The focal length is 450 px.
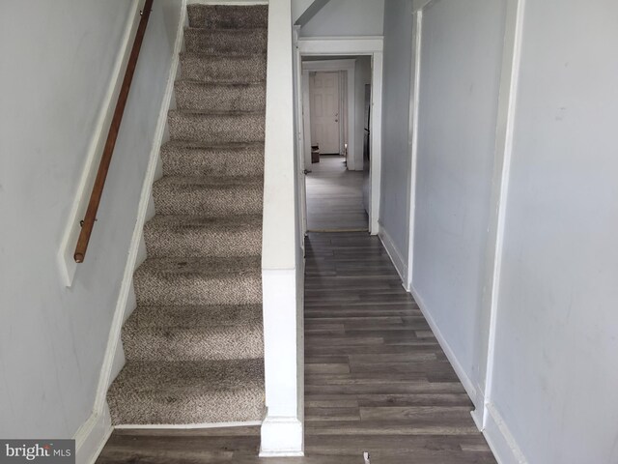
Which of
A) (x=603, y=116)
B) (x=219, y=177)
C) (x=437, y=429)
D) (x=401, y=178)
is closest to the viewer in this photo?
(x=603, y=116)

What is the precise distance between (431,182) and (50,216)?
2.20 m

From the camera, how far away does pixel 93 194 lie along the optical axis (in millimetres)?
1851

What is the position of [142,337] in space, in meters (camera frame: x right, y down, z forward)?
(-0.83, 0.53, 2.24)

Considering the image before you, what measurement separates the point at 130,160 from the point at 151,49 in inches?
34.3

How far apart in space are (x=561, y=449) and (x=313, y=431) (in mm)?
1051

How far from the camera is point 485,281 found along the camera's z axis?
80.5 inches

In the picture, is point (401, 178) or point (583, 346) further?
point (401, 178)

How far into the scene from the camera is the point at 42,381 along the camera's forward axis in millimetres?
1594

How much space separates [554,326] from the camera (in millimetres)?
1480

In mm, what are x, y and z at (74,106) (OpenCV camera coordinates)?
(-957, -511, 1842)

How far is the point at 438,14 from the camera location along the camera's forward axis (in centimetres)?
274

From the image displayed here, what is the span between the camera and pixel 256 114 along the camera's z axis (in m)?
3.18

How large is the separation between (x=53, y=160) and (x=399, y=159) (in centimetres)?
295

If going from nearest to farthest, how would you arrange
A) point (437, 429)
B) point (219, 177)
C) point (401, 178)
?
point (437, 429) < point (219, 177) < point (401, 178)

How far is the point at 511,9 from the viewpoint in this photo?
1.74m

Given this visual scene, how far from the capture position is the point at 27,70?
1.53 metres

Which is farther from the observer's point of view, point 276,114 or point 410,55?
point 410,55

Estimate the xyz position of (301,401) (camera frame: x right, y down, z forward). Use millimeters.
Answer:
(-35, 826, 2195)

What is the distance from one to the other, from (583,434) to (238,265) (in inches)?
68.7

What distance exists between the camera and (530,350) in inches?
65.1

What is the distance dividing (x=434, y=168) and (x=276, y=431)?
1.84 m

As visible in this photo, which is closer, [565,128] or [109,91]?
[565,128]
